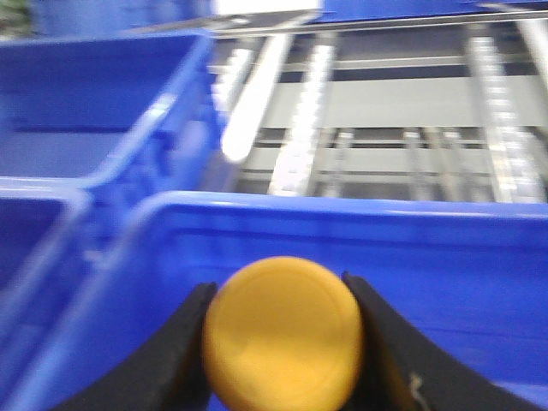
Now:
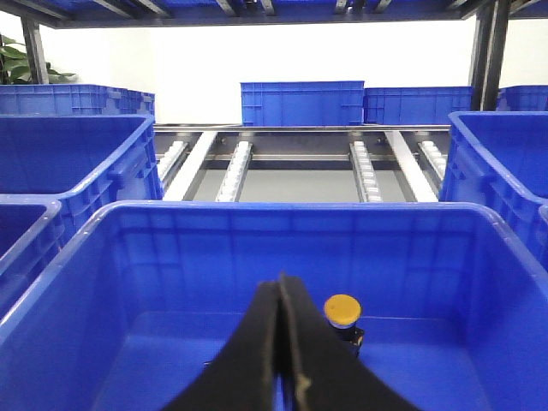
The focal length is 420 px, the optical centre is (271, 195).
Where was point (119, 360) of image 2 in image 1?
hidden
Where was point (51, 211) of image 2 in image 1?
[78, 212]
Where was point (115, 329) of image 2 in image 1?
hidden
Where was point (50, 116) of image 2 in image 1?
[85, 38]
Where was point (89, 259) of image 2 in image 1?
[129, 292]
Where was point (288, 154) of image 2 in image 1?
[382, 59]
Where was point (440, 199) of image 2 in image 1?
out of view
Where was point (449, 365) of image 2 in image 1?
out of view
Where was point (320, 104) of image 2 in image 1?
out of view
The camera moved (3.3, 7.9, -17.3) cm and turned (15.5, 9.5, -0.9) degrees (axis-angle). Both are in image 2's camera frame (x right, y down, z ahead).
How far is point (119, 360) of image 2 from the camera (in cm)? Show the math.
In image 1: hidden, so can't triangulate
Depth: about 48.5 cm
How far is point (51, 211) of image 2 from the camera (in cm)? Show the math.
In image 1: (78, 212)
Lens distortion: small
With the camera's turn undone = (78, 212) rotated by (-15.5, -9.5, 0.9) degrees = (-29, 334)
Disparity in y = 334 - 211 = 123 px
Pixels from centre = 334 - 195 = 139 px
Depth = (focal length * move down - pixels from centre * move ahead) / disparity = (420 * 7.9 - 139 * (-17.3)) / 123 = (3318 - (-2404.7)) / 123 = 5722.7 / 123 = 46.5 cm
